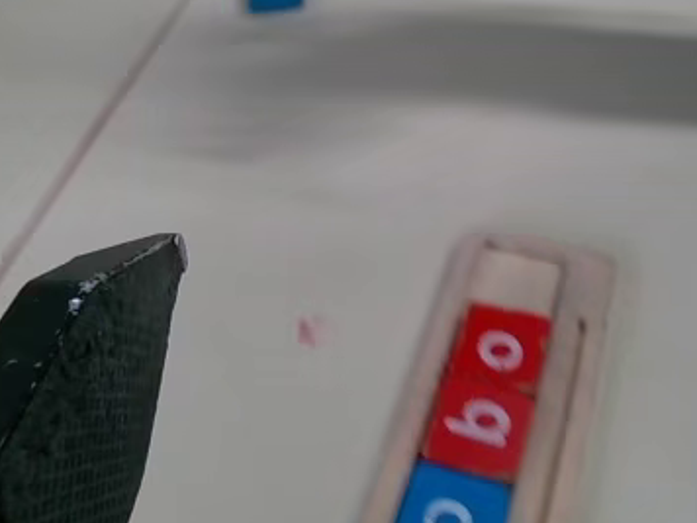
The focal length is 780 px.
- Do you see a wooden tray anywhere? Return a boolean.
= True
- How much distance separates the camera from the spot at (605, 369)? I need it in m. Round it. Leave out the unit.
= 0.26
